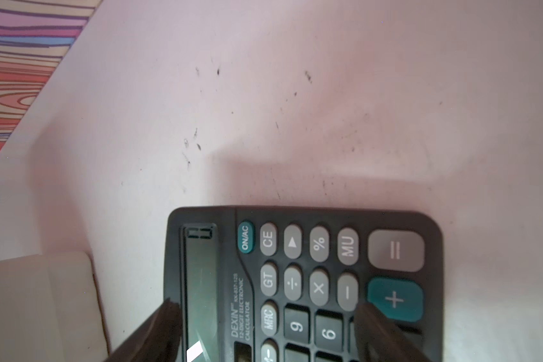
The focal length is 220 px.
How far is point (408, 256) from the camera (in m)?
0.092
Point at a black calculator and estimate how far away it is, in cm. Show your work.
Location: (307, 267)
Endpoints: (162, 295), (443, 295)
Size in pixels = 443 − 162 = 281 px
True size ≈ 15.2 cm
Depth = focal length × true size / size in pixels = 220 × 15.2 / 281 = 11.9 cm
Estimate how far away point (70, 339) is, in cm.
22.8
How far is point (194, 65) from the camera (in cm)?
17.5
